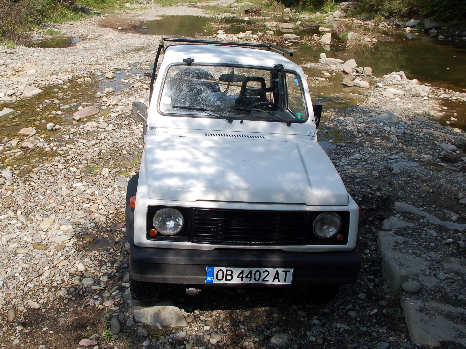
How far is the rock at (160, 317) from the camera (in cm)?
321.6
